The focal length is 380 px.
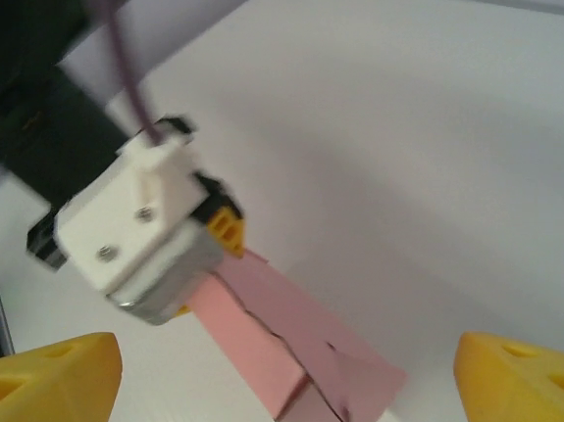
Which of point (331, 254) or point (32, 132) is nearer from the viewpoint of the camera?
point (32, 132)

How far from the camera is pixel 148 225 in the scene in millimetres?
138

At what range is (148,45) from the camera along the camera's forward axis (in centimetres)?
70.8

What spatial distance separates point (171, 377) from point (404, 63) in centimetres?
43.0

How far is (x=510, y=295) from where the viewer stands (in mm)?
279

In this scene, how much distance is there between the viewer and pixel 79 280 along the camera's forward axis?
422mm

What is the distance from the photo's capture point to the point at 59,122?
18.3cm

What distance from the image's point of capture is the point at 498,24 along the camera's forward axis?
451 mm

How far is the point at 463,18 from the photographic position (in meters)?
0.481

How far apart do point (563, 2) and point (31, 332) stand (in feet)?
2.301

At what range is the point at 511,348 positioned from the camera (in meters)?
0.082

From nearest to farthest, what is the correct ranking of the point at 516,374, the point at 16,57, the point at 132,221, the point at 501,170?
1. the point at 516,374
2. the point at 132,221
3. the point at 16,57
4. the point at 501,170

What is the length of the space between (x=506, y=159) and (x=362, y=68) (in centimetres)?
22.5

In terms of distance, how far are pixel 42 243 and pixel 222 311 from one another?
0.102 metres

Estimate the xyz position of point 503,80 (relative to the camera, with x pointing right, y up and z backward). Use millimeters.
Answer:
(236, 139, -398)

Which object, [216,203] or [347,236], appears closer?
[216,203]

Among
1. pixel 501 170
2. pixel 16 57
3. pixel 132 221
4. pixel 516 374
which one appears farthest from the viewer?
pixel 501 170

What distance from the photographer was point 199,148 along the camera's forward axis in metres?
0.507

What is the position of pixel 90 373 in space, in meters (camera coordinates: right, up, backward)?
(-0.040, -0.034, -0.081)

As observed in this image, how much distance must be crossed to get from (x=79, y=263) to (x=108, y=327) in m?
0.266

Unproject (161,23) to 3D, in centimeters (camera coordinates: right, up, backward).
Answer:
(-22.3, 34.9, -70.0)

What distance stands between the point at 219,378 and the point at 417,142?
0.290 m

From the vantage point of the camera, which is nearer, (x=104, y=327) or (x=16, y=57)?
(x=16, y=57)
